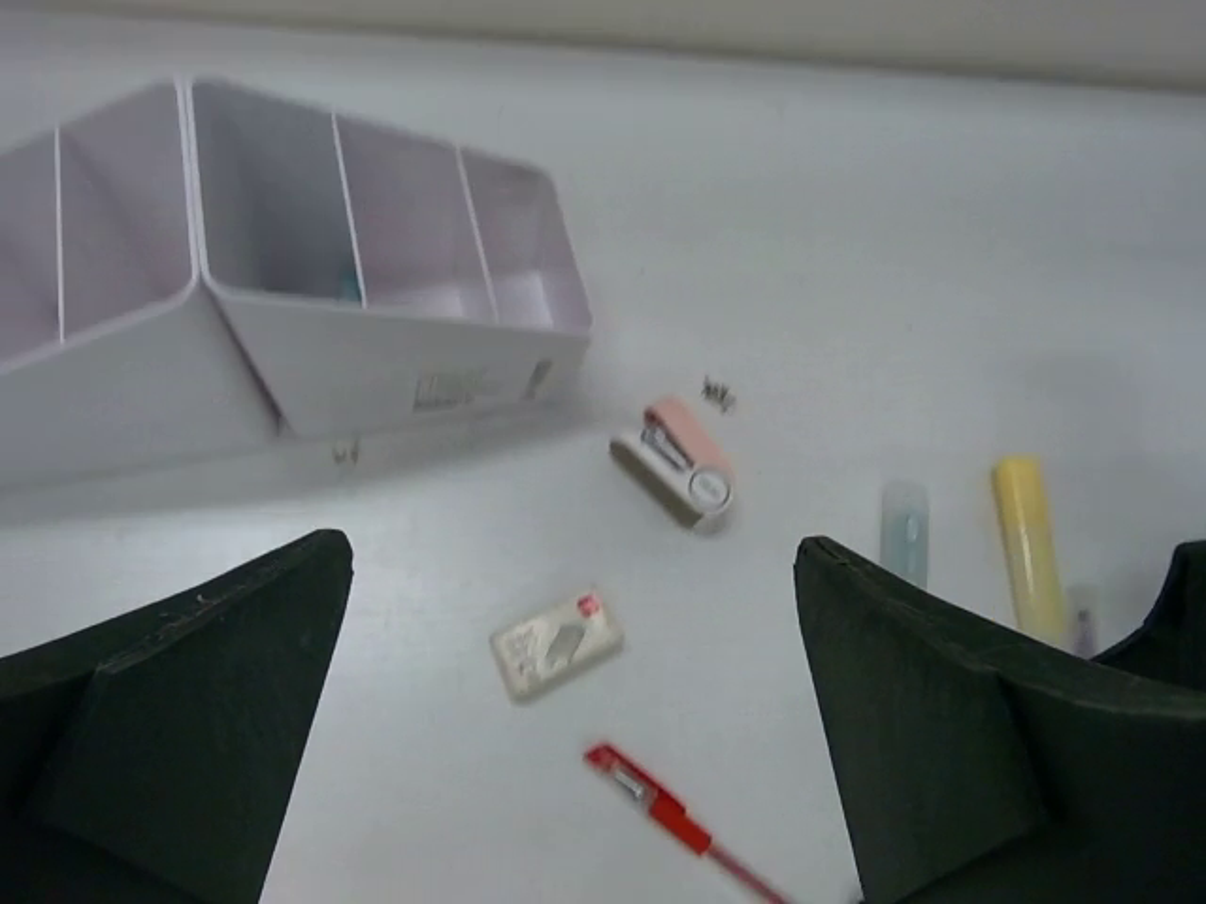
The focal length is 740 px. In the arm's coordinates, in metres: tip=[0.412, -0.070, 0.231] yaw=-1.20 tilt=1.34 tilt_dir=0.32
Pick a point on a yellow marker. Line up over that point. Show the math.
Yellow marker: pixel (1020, 494)
Where the gripper would land: (496, 697)
Error right in the image ≈ 0.278 m
Error up in the image ≈ 0.111 m
Image right, in the arm's axes = (cos(yaw), sin(yaw)) = (cos(-1.20), sin(-1.20)) = (0.362, -0.932)
Image up, in the arm's axes = (-sin(yaw), cos(yaw)) = (0.932, 0.362)
Move = error right × image right + error up × image up = 0.278 × (0.362, -0.932) + 0.111 × (0.932, 0.362) = (0.204, -0.219) m
New position = tip + move = (0.412, -0.070) + (0.204, -0.219) = (0.616, -0.289) m
Length of the move = √(0.204² + (-0.219)²) = 0.299 m
Already lined up (within 0.02 m)? 0.299 ≥ 0.02, so no
